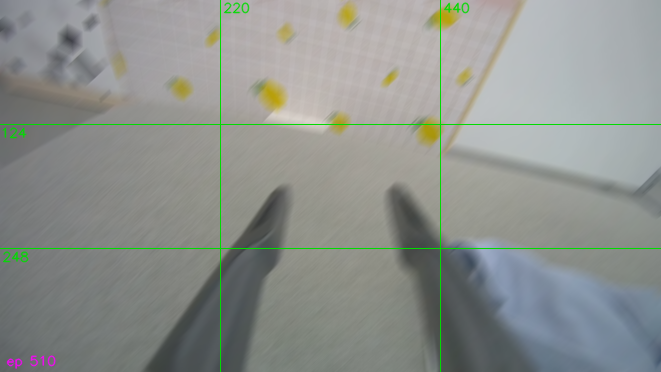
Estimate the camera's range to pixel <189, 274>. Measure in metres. approx. 0.192m
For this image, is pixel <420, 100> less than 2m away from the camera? yes
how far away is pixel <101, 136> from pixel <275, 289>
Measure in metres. approx. 0.314m
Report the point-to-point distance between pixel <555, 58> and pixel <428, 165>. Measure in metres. approx. 0.953m
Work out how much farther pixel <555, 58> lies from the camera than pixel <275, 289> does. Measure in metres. approx. 0.704m
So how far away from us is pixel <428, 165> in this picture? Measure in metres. approx. 0.394m
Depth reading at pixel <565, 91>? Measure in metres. approx. 0.964m
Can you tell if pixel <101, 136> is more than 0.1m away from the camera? yes
